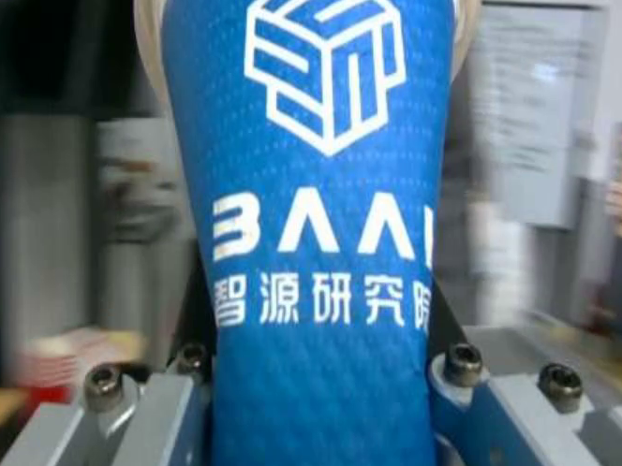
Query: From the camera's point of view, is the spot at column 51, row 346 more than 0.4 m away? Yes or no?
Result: yes
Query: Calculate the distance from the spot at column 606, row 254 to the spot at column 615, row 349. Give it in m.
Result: 0.201
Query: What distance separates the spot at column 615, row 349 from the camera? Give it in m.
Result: 1.114
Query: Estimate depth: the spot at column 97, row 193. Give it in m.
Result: 1.270
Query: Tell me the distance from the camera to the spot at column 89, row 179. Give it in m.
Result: 1.230
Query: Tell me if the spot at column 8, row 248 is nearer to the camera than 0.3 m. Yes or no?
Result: no
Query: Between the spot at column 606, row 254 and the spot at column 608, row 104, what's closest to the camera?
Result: spot at column 606, row 254
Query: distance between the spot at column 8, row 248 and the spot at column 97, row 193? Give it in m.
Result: 0.499
